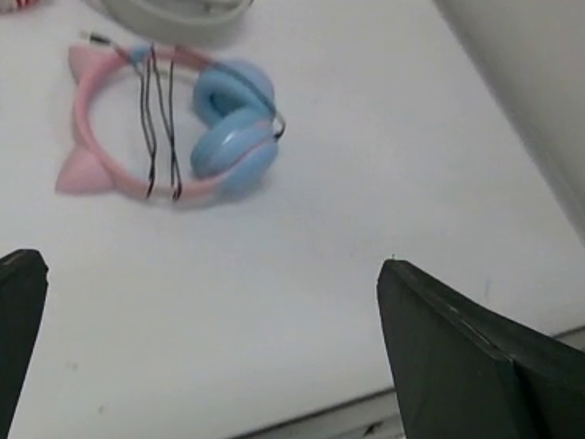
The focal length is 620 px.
1. Estimate the camera's range to the spot at 74,245.
Somewhere near 51.1 cm.
2. Q: distance between the spot at 491,248 and the spot at 145,251?
That's roughly 43.9 cm.
3. What is the depth value of the spot at 491,248?
77.5 cm.
4. Could you tell me how far apart the spot at 480,337 and the spot at 488,2 really are?
That's roughly 108.4 cm.
5. which is nearer, the spot at 488,2 or the spot at 458,381
The spot at 458,381 is closest.
6. Measured from the camera, is the spot at 480,337 farther than the spot at 145,251?
No.
7. What is the distance between the camera and the spot at 182,257?
About 55.6 cm from the camera.
8. Determine the distance from the spot at 74,245 to the spot at 458,381.
They're about 45.8 cm apart.
